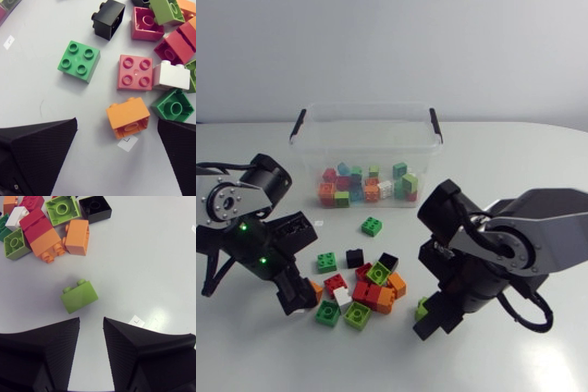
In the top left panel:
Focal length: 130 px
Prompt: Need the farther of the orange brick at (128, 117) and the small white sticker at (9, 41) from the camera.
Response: The small white sticker

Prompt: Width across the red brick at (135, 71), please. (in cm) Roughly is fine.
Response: About 3 cm

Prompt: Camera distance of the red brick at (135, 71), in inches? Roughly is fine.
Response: About 5 in

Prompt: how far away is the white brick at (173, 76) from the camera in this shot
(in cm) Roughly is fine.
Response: About 11 cm

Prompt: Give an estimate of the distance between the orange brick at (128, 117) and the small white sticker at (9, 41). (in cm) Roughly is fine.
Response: About 18 cm

